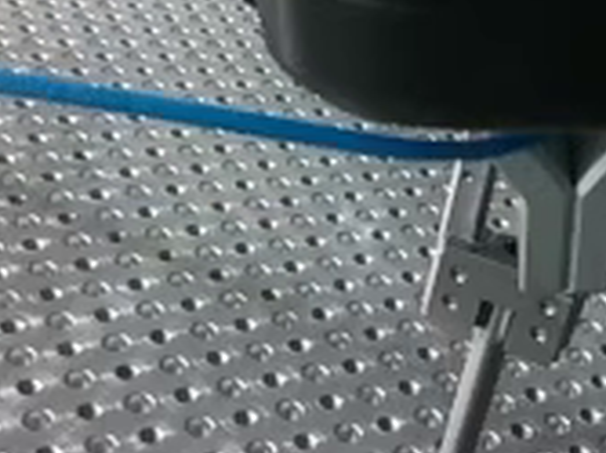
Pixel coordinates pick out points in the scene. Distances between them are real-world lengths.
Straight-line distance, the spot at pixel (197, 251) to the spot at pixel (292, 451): 10.4 centimeters.
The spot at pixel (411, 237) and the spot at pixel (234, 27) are 19.1 centimeters apart.
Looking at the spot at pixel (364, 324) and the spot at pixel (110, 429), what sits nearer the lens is the spot at pixel (110, 429).
